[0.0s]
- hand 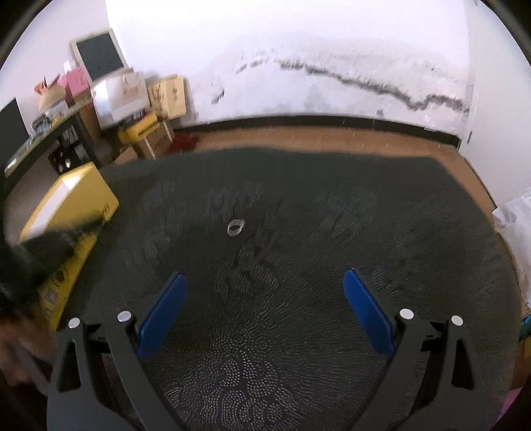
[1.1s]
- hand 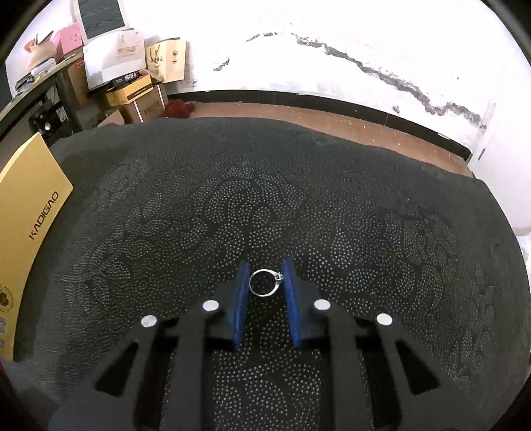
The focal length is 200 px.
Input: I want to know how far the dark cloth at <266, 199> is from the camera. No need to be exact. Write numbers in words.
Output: seventeen centimetres
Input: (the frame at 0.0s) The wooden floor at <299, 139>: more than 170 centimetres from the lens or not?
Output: no
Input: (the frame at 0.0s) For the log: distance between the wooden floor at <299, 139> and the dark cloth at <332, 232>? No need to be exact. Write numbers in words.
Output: one hundred twenty centimetres
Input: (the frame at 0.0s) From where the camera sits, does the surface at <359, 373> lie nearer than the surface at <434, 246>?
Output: yes
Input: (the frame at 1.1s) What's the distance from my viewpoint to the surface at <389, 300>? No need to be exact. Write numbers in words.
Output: eleven centimetres
